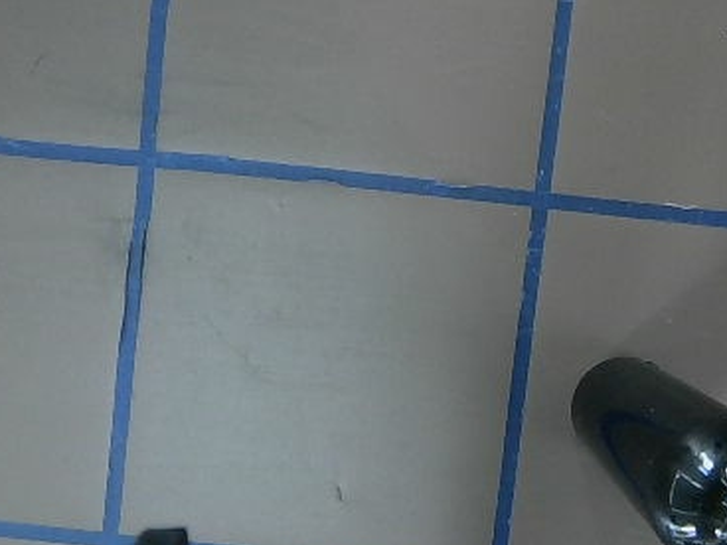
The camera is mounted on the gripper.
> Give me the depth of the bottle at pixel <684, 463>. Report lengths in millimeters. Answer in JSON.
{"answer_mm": 417}
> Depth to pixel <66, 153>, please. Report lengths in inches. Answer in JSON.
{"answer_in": 21.8}
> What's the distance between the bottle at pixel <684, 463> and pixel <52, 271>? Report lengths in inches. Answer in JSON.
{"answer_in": 14.8}
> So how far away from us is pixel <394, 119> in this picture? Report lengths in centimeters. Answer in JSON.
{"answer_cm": 54.7}
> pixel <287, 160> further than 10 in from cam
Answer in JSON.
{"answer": true}
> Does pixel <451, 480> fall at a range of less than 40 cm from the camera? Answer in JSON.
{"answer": false}
